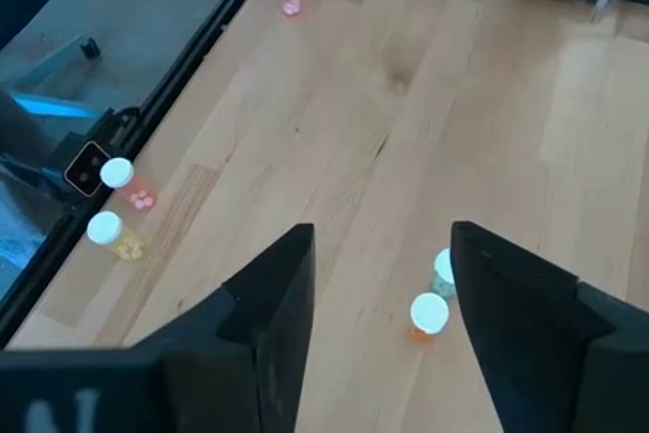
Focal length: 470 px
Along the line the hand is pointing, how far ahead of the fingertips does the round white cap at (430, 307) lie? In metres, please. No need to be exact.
0.18 metres

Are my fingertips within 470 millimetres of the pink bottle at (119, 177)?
Yes

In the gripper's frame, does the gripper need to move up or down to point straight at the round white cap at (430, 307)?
Down

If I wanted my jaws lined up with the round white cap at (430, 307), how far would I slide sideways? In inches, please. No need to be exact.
Right 2 inches

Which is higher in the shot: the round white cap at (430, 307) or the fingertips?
The fingertips

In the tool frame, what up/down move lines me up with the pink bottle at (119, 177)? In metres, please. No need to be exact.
Down 0.10 metres

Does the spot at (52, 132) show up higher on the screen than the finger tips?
Yes

